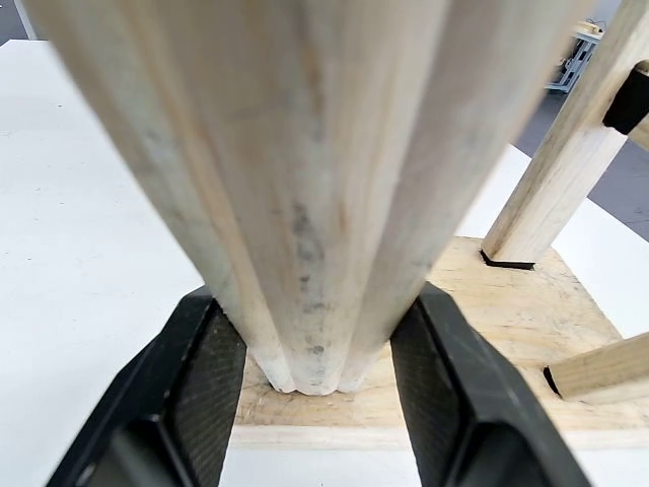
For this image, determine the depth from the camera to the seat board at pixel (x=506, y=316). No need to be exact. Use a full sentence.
The seat board at pixel (x=506, y=316) is at a depth of 7 inches.
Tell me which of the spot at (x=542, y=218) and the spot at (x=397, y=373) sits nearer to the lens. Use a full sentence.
Depth-wise, of the spot at (x=542, y=218) and the spot at (x=397, y=373), the nearer is the spot at (x=397, y=373).
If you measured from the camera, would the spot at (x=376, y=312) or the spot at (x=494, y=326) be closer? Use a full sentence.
Comparing how far the spot at (x=376, y=312) and the spot at (x=494, y=326) are from the camera, the nearer is the spot at (x=376, y=312).
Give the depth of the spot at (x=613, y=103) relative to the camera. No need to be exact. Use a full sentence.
The spot at (x=613, y=103) has a depth from the camera of 6 inches.
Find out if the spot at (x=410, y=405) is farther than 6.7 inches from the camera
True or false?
False.
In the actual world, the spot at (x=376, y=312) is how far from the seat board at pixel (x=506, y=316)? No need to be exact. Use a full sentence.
Taking depth into account, the spot at (x=376, y=312) and the seat board at pixel (x=506, y=316) are 6 inches apart.
